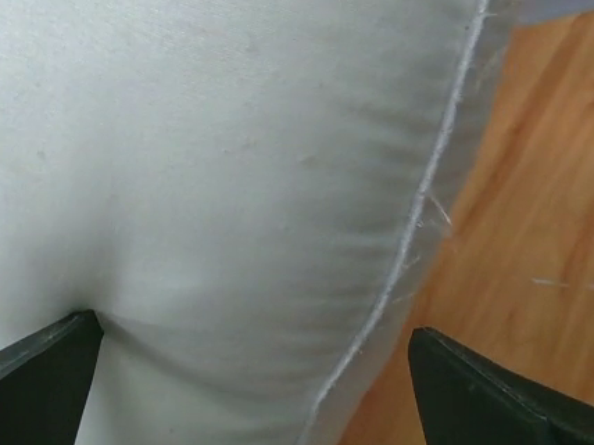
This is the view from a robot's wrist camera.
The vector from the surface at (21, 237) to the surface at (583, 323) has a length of 12.9 in.
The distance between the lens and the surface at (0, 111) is 4.7 in.
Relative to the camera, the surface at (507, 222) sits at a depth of 16.8 in.
